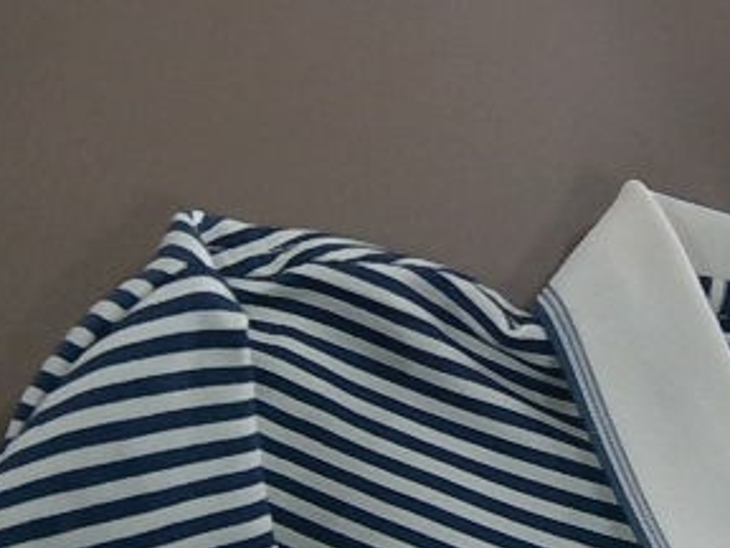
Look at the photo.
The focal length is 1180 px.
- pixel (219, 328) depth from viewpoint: 8.9 in.
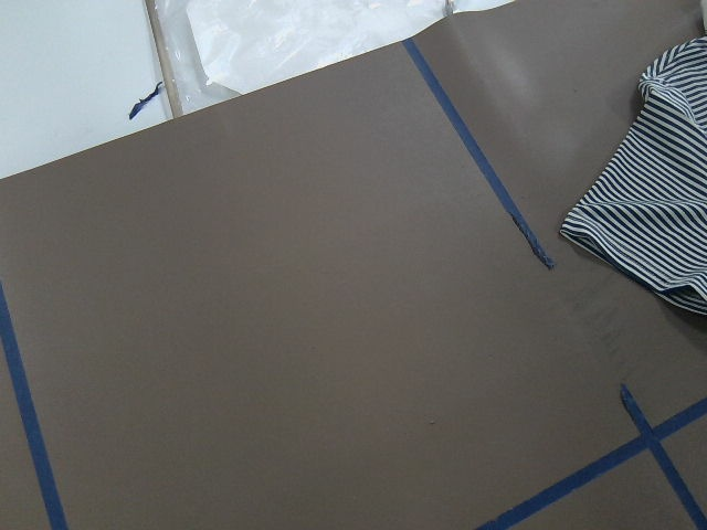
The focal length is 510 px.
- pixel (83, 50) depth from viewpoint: 23.0 in.
